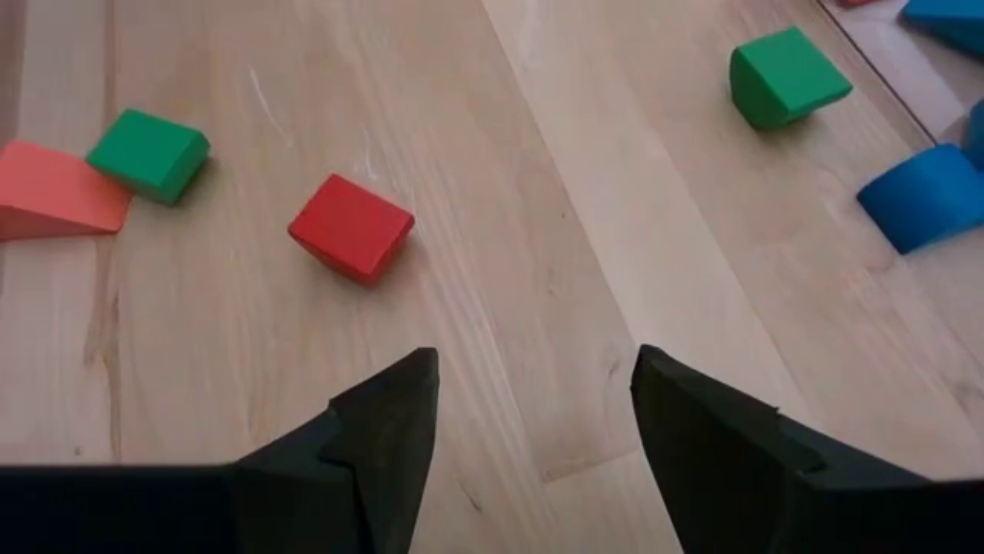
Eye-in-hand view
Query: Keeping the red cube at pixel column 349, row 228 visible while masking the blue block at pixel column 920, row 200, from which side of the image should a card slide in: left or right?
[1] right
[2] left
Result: [1] right
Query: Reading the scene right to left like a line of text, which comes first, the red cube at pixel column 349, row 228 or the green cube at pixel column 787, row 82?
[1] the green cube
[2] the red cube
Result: [1] the green cube
